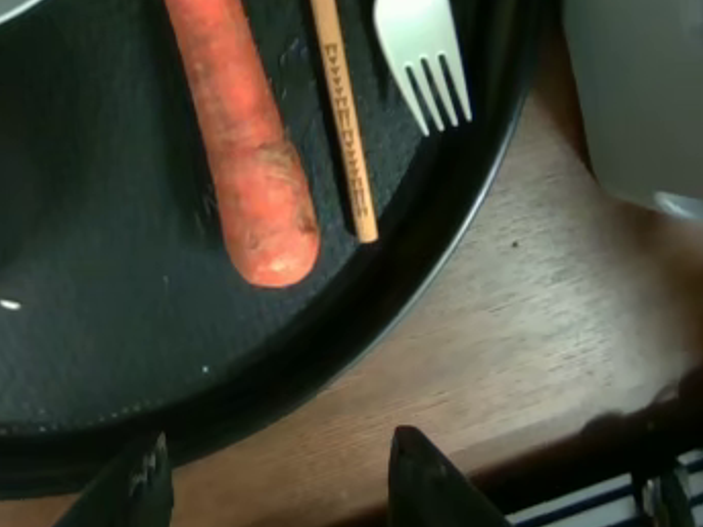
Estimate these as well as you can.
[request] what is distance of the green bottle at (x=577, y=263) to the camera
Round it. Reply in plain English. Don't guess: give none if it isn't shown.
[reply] none
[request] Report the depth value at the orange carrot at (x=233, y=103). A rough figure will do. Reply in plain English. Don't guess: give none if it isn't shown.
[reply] Estimated at 198 millimetres.
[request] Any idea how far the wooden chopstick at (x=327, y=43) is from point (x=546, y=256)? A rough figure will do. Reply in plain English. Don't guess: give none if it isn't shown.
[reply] That's roughly 127 millimetres.
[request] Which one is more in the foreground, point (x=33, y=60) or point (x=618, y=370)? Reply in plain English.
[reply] Closer: point (x=33, y=60)
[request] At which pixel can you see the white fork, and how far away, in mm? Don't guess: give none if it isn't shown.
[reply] (x=417, y=1), 214 millimetres
